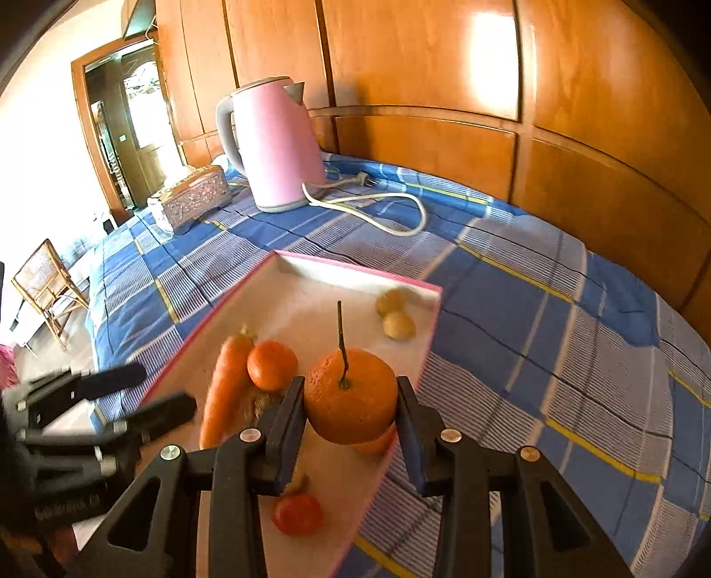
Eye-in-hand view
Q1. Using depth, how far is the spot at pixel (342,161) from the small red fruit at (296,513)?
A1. About 58.5 cm

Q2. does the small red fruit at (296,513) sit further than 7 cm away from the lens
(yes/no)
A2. Yes

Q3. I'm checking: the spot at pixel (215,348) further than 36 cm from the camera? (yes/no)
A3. No

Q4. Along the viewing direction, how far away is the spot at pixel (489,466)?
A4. About 6.6 cm

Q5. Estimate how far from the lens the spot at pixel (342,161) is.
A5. About 51.8 cm

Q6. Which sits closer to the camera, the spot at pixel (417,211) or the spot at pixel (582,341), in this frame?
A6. The spot at pixel (582,341)

